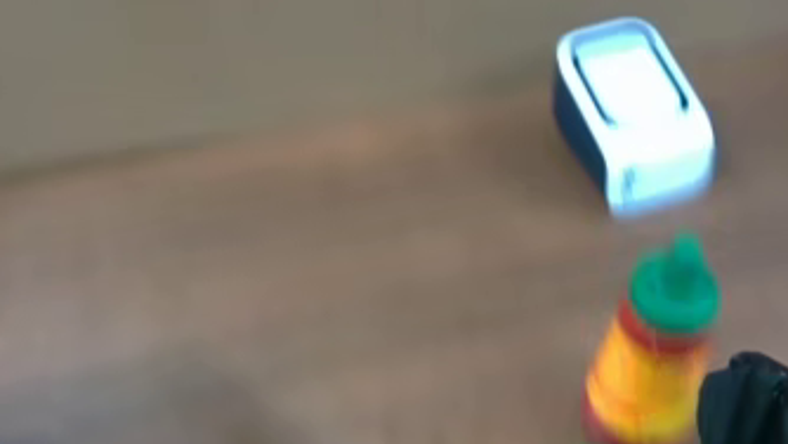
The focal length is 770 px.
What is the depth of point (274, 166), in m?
0.66
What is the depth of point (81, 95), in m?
0.63
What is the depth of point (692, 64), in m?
0.71
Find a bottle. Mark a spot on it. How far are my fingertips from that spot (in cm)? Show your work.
Where the fingertips would meet: pixel (348, 393), depth ≈ 9.5 cm
Bottle: pixel (649, 367), depth ≈ 38.1 cm
Forward = object depth - fingertip depth = 38.1 - 9.5 = 28.6 cm
Right of the fingertips ≈ 14.8 cm
Down from the fingertips ≈ 8.8 cm
Total distance = sqrt(forward^2 + right^2 + down^2) = sqrt(28.6^2 + 14.8^2 + 8.8^2) = 33.4 cm
